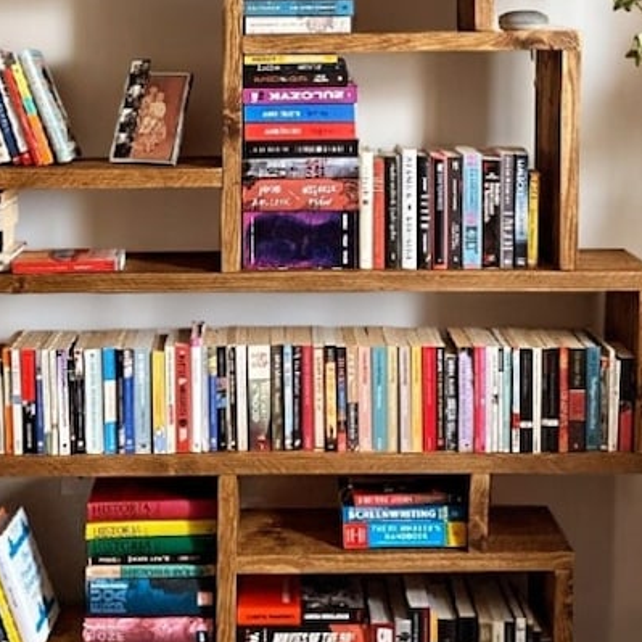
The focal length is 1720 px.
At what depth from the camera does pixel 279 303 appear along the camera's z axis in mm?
3264

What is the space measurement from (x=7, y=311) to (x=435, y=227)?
872mm

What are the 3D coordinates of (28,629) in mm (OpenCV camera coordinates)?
(-494, 522, 2934)

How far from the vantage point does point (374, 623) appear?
2939 millimetres

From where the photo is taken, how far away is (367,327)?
3.21 meters

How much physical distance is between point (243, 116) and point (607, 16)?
77 centimetres

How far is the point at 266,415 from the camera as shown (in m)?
2.94

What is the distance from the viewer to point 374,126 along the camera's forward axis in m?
3.22

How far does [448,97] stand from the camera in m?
3.21

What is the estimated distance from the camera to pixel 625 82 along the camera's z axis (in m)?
3.22

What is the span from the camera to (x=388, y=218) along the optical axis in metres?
2.90

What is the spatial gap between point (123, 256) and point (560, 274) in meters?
0.75

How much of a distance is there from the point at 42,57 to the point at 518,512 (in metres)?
1.21

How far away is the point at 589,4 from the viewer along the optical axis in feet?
10.5

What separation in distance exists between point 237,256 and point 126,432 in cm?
36

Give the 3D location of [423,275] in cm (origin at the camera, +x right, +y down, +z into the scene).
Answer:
(17, -8, 288)

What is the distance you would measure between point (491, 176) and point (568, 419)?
44 cm

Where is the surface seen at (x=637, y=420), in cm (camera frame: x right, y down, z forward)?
(54, 17, 293)
